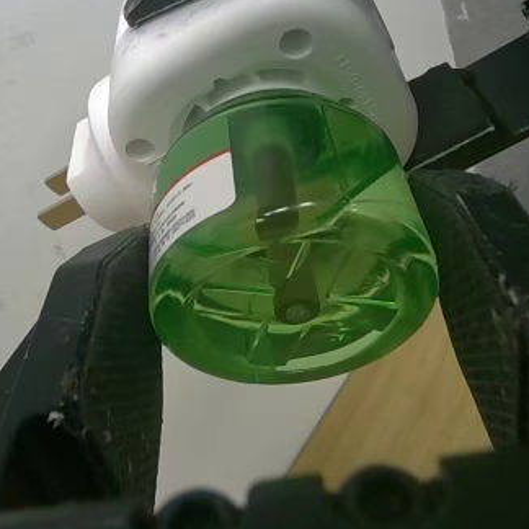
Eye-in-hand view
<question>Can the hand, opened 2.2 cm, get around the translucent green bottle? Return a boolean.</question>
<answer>False</answer>
